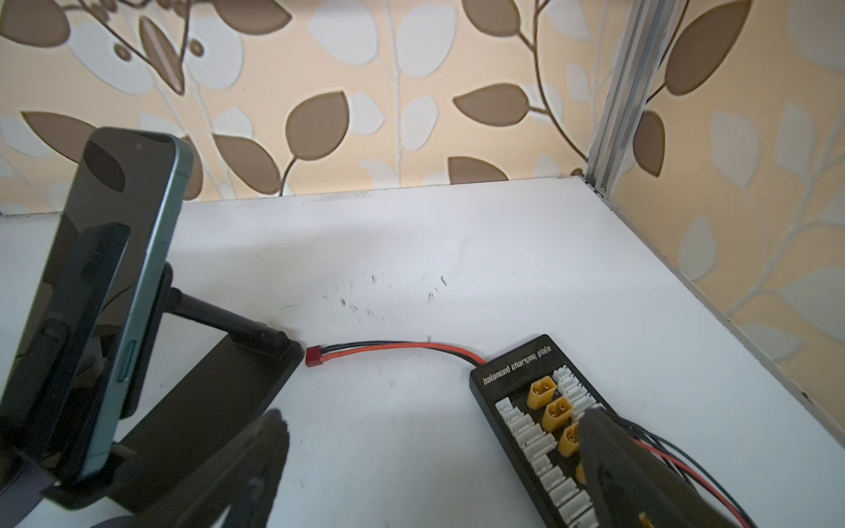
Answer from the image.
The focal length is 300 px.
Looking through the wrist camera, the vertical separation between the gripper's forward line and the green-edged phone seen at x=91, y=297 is 1.4 centimeters up.
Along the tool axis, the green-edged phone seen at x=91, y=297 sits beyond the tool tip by 4.7 centimeters.
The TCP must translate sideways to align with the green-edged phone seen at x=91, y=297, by 15.3 centimeters to the left.
